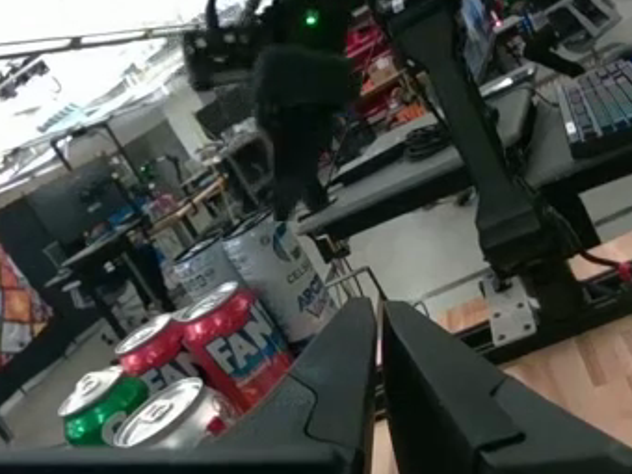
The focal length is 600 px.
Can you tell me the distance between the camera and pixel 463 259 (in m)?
3.055

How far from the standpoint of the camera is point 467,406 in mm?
67

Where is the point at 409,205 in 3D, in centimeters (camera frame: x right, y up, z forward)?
(16.8, 5.7, 107.3)

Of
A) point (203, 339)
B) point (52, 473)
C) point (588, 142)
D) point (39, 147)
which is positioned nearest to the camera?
point (52, 473)

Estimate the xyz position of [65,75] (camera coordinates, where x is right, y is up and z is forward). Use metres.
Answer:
(-2.000, 1.298, 4.791)

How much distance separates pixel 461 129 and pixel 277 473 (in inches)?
24.79

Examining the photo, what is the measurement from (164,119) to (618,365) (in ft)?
15.892

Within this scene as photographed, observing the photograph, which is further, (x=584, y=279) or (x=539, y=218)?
(x=584, y=279)

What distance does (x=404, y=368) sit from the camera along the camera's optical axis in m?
0.085

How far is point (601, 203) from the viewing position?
263.3cm

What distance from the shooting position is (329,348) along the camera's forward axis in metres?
0.084

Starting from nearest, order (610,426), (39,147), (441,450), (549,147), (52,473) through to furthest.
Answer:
1. (52,473)
2. (441,450)
3. (610,426)
4. (549,147)
5. (39,147)

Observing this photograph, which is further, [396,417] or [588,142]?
[588,142]

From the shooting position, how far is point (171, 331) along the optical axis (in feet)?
1.621

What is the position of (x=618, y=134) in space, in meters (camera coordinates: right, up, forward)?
(0.444, 0.150, 0.870)

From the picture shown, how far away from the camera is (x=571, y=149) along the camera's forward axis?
35.89 inches

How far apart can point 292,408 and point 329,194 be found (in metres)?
1.214

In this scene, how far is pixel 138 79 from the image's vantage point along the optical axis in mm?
4958

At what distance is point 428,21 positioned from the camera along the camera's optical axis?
0.602 meters

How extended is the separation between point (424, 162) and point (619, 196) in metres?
1.881

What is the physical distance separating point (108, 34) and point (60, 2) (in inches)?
17.01

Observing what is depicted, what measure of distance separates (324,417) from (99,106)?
5.281 metres

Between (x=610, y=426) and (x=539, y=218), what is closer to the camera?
(x=610, y=426)
